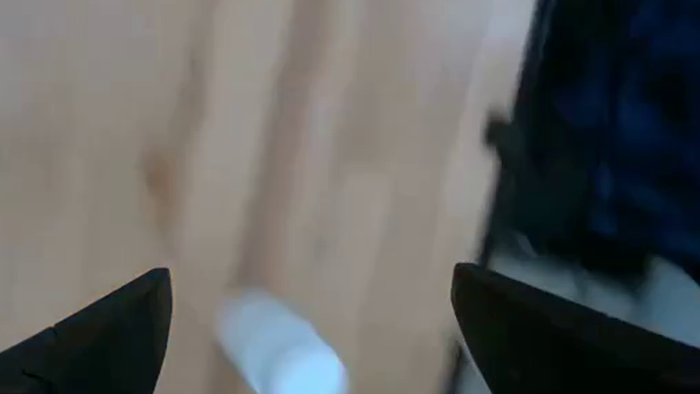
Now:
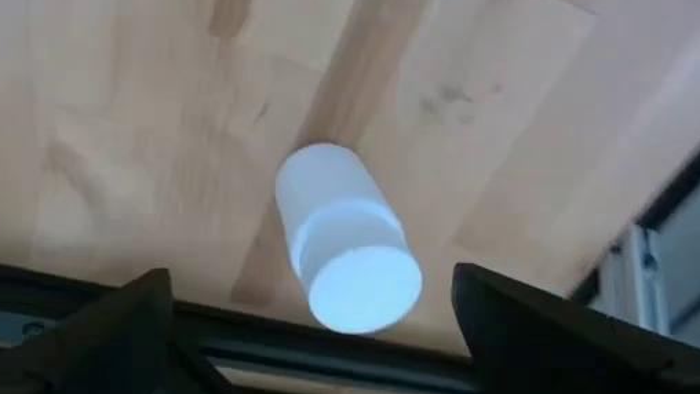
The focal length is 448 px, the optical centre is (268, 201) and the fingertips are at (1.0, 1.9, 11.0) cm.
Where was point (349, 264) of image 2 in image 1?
[293, 364]
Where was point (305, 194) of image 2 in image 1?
[245, 326]
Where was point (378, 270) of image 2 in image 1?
[315, 368]
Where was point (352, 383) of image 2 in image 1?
out of view
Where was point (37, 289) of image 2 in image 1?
out of view
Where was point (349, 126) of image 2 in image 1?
[262, 271]
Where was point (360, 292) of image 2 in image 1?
[306, 385]
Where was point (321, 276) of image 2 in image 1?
[276, 378]
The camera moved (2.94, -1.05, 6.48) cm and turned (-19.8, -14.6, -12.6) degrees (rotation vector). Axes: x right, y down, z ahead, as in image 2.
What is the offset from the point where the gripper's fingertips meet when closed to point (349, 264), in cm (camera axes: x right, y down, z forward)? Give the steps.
In image 1: (293, 364)
Lens distortion: small
Corrected for the turn = (293, 364) rotated by (19.8, 14.6, 12.6) degrees = (387, 220)
Parallax in y = 220 − 264 = -44 px
Pixels from centre = 220 − 201 = 19 px
Depth = (focal length × move down − pixels from centre × move ahead) ÷ parallax = (448 × (-1.05) − 19 × 6.48) ÷ (-44) = (-470.4 − 123.12) ÷ (-44) = -593.52 ÷ (-44) = 13.5 cm
Right of the camera = (x − centre x) × depth ÷ focal length = (349 − 268) × 13.5 ÷ 448 = 2.4 cm
Down from the camera = (y − centre y) × depth ÷ focal length = (264 − 201) × 13.5 ÷ 448 = 1.9 cm
From the fingertips = (right, down, depth) − fingertips = (2.4, 1.9, 13.5) − (1.0, 1.9, 11.0) = (1.4, 0.0, 2.5) cm
Would the fingertips close on that exact spot? no
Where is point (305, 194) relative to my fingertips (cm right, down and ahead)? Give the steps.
In image 1: (245, 326)
Lens distortion: small
Corrected for the turn = (245, 326) rotated by (19.8, 14.6, 12.6) degrees = (350, 174)
Parallax in x = 350 − 305 = 45 px
Pixels from centre = 350 − 268 = 82 px
Depth = (focal length × move right − pixels from centre × move ahead) ÷ parallax = (448 × 2.94 − 82 × 6.48) ÷ 45 = (1317.12 − 531.36) ÷ 45 = 785.76 ÷ 45 = 17.5 cm
Right of the camera = (x − centre x) × depth ÷ focal length = (305 − 268) × 17.5 ÷ 448 = 1.4 cm
Down from the camera = (y − centre y) × depth ÷ focal length = (194 − 201) × 17.5 ÷ 448 = -0.3 cm
From the fingertips = (right, down, depth) − fingertips = (1.4, -0.3, 17.5) − (1.0, 1.9, 11.0) = (0.4, -2.2, 6.5) cm
Would the fingertips close on that exact spot? no
